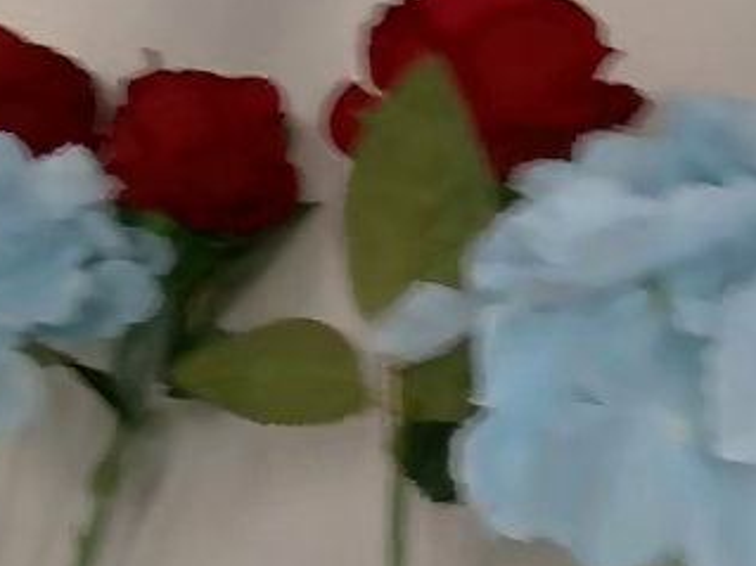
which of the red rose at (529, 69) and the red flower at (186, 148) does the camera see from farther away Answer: The red flower
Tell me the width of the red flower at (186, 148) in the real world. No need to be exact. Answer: 7 cm
